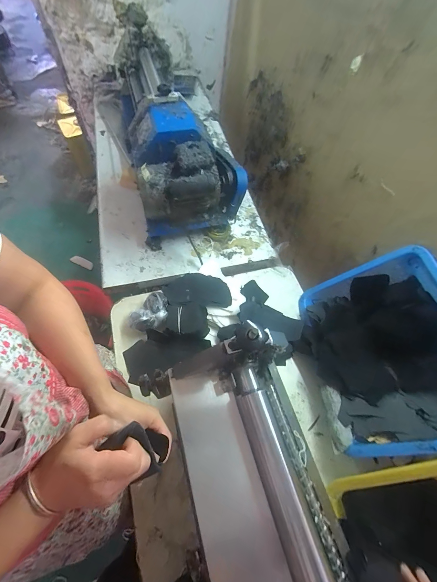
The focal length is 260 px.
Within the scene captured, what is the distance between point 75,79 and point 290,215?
1209mm

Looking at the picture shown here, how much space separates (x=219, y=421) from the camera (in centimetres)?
77.9

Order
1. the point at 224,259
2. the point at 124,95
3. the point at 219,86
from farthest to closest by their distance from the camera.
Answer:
the point at 219,86, the point at 124,95, the point at 224,259

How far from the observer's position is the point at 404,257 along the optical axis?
1.987 feet

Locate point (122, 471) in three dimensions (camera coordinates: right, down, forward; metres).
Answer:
(-0.095, 0.177, 0.243)

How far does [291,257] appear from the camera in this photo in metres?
1.10

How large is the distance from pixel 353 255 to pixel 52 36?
1516mm

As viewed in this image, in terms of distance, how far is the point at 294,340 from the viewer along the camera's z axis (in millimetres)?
661

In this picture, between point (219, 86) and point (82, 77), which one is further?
point (219, 86)

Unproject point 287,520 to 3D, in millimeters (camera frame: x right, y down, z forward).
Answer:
(90, 308, 352)

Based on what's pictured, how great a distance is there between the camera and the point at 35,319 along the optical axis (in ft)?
1.07

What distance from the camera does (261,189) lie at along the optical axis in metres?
1.21

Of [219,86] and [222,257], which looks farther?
[219,86]

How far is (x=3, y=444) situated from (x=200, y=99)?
1.34m

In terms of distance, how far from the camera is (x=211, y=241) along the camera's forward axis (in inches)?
30.52

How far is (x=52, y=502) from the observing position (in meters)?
0.24

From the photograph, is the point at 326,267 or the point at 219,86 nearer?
the point at 326,267

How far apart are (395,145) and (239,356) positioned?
641 millimetres

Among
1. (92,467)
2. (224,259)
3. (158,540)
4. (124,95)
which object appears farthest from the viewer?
(124,95)

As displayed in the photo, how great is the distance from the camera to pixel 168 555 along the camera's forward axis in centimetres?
45.8

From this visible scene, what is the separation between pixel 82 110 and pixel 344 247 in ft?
4.72

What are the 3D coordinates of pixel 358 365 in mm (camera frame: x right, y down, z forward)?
(301, 163, 585)

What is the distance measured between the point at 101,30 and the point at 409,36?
122.2 cm
